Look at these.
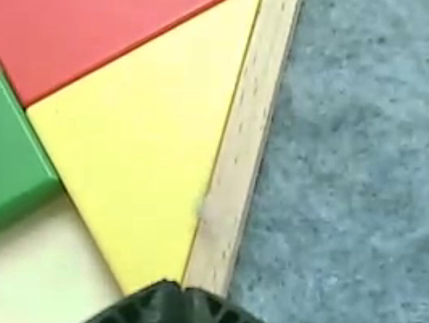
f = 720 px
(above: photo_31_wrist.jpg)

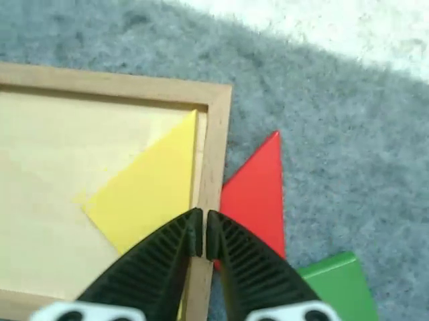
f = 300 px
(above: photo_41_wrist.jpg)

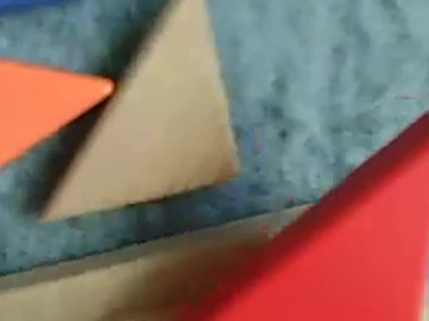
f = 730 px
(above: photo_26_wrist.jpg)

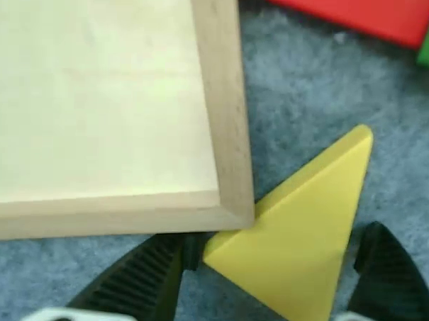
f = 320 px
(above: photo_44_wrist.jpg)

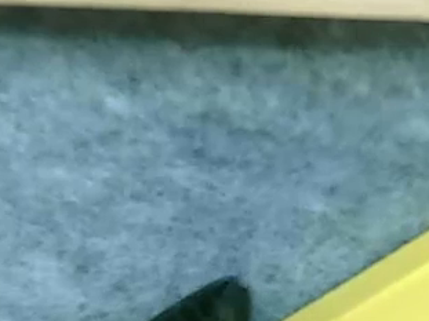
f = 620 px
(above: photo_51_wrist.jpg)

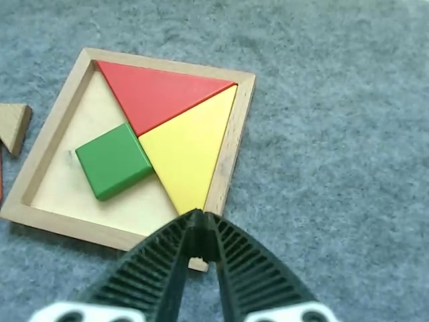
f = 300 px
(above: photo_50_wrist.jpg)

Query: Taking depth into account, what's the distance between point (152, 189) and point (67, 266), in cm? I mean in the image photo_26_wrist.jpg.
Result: Approximately 2.1 centimeters
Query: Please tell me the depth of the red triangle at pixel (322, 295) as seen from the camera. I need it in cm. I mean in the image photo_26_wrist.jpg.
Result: Approximately 10.2 centimeters
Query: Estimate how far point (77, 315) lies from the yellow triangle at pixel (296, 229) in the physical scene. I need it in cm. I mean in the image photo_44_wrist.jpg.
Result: Approximately 6.6 centimeters
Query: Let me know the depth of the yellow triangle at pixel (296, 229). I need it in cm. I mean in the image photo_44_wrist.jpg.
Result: Approximately 10.3 centimeters
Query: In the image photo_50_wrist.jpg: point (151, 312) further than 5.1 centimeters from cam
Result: Yes
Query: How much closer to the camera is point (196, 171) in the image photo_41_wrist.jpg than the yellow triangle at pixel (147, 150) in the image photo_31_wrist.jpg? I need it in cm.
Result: 3.0 centimeters
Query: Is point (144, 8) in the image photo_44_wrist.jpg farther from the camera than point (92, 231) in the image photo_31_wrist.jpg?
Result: No
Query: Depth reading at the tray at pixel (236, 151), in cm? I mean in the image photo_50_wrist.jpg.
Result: Approximately 16.9 centimeters
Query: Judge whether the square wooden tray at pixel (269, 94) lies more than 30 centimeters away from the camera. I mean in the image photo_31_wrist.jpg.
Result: No
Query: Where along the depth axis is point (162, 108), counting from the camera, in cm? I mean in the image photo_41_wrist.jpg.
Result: Approximately 14.1 centimeters
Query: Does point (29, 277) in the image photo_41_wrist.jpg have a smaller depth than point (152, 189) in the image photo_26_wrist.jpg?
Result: No
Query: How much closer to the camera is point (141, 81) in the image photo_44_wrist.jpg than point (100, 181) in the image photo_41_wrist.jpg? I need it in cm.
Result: 5.5 centimeters
